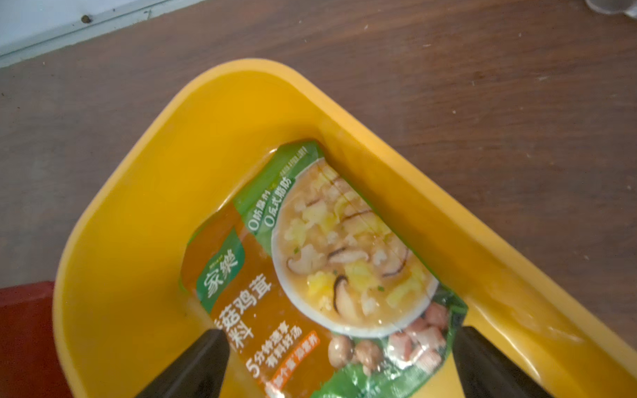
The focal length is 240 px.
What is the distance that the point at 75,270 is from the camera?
121mm

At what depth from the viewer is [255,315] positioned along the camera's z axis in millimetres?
135

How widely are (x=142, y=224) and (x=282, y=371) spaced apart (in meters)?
0.113

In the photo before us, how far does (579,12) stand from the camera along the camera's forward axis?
0.462 feet

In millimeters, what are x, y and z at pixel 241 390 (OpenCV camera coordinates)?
(-49, 113, 150)

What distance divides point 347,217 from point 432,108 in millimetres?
92

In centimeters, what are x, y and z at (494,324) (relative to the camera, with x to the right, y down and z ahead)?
(9.6, 6.4, 12.5)

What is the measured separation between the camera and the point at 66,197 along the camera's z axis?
0.760 feet

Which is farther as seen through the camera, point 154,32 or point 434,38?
point 154,32

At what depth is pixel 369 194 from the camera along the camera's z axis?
14.2 cm

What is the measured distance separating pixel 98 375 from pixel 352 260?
0.133m

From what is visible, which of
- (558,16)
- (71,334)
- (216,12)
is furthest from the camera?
(216,12)

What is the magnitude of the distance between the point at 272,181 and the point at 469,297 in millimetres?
130

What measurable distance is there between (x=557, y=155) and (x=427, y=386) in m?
0.145

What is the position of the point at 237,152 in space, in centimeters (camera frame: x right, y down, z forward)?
(-5.5, -3.0, 16.3)

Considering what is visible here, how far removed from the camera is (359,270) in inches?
5.00

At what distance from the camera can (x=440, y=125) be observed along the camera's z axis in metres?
0.152

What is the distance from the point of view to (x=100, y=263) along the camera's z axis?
0.130 m

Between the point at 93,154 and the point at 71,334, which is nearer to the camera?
the point at 71,334

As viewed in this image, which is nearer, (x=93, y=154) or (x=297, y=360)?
(x=297, y=360)

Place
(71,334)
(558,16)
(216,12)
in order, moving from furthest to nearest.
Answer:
(216,12)
(558,16)
(71,334)

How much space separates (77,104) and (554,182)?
1.355 feet

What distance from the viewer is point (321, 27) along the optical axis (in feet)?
0.622
